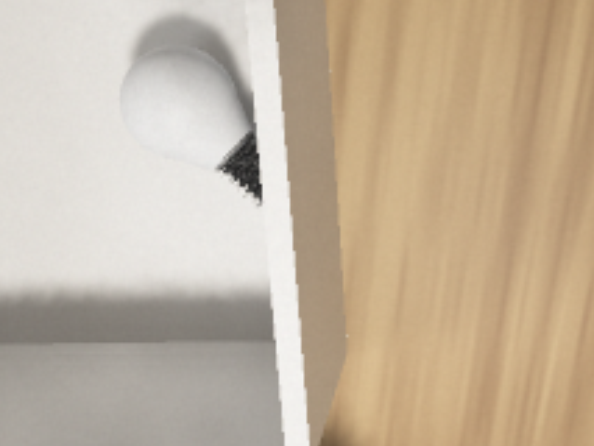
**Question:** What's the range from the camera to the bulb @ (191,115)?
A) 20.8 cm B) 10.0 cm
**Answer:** A

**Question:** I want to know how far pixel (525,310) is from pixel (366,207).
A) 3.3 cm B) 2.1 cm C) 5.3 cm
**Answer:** C

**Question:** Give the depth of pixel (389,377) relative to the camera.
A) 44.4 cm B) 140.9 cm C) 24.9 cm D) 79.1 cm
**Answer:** C

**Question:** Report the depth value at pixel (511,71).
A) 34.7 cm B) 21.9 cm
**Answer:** B

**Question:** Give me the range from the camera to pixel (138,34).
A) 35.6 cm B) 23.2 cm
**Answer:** B

